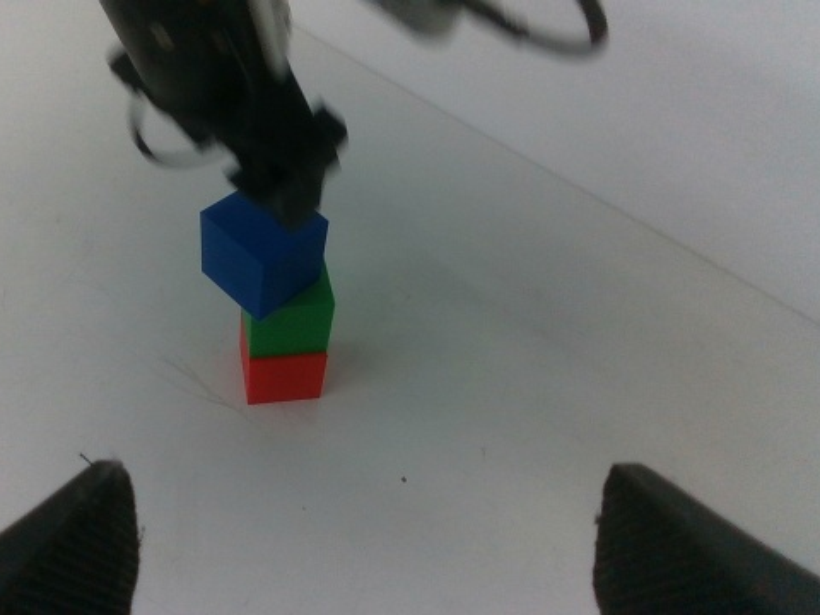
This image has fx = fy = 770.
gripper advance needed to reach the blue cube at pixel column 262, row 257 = 29.4 cm
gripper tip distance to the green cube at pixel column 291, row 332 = 35.2 cm
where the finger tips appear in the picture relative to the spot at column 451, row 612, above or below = Above
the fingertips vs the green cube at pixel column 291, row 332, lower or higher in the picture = Lower
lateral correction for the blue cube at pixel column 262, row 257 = Left
